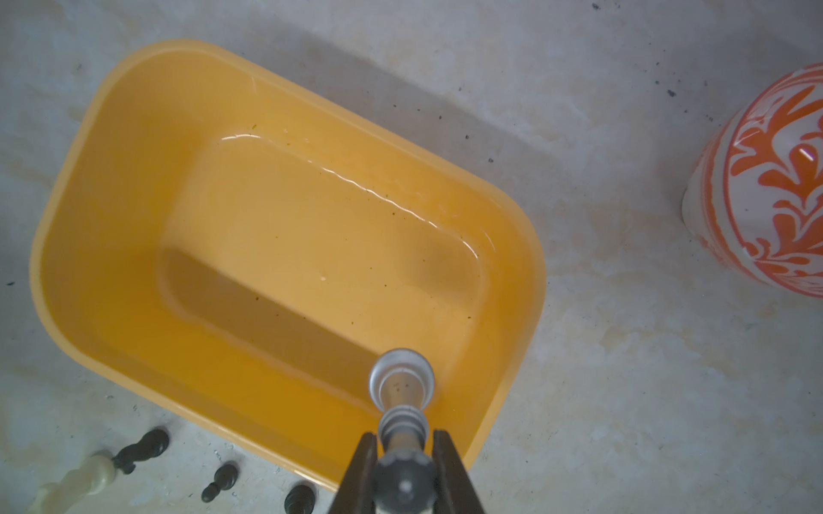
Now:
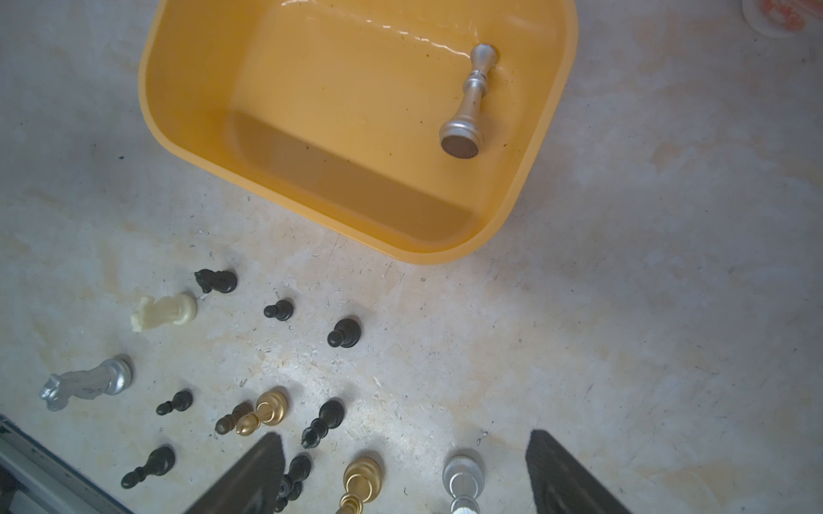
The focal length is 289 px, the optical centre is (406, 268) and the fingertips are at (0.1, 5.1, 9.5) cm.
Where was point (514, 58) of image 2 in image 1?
[480, 238]
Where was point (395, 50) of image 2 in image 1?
[359, 203]
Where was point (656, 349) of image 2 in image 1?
out of view
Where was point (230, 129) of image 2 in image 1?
[160, 270]
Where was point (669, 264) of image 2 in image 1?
[611, 439]
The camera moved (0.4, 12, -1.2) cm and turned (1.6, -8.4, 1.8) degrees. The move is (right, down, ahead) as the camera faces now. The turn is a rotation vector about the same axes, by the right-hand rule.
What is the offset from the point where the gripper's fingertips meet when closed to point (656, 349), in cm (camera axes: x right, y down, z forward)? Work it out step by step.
Match in image 1: out of view, so can't triangulate
Estimated depth ≈ 19.5 cm
Right of the camera ≈ 17.0 cm
Down from the camera ≈ 5.1 cm
Offset = (right, down, depth) − fingertips = (17.0, 5.1, 19.5) − (0.1, 5.1, 9.5) = (16.9, 0.0, 10.0) cm
Between the fingers? no
